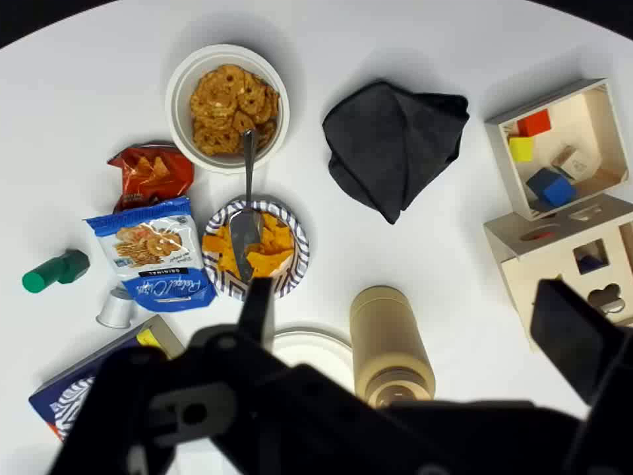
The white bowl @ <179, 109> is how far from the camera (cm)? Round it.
60 cm
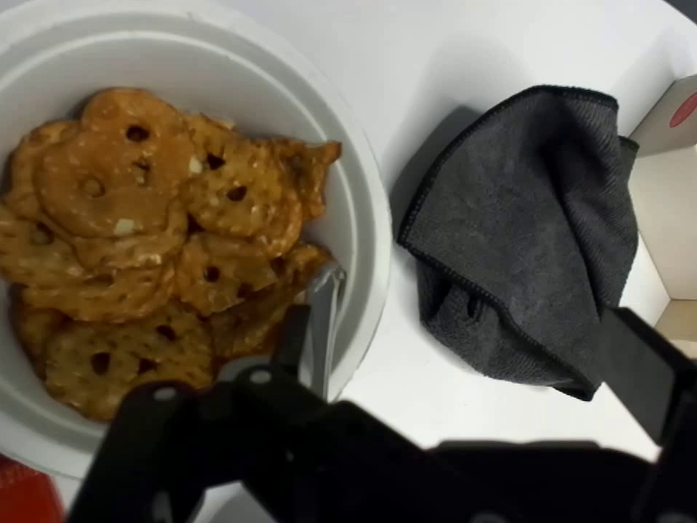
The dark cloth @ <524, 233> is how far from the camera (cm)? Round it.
29 cm
